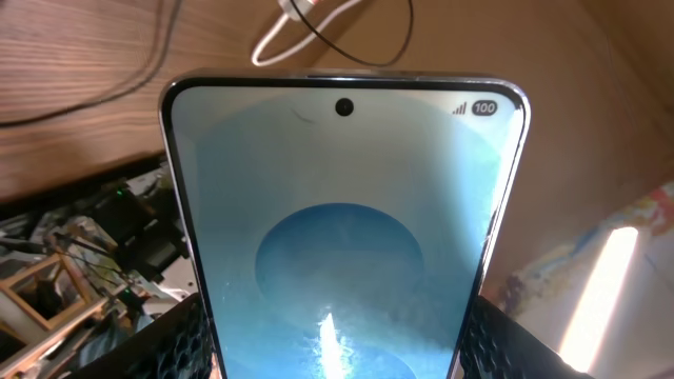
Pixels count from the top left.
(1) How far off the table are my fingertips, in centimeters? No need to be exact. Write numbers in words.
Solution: Twenty-three centimetres
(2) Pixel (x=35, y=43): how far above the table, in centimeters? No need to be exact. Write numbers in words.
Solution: Zero centimetres
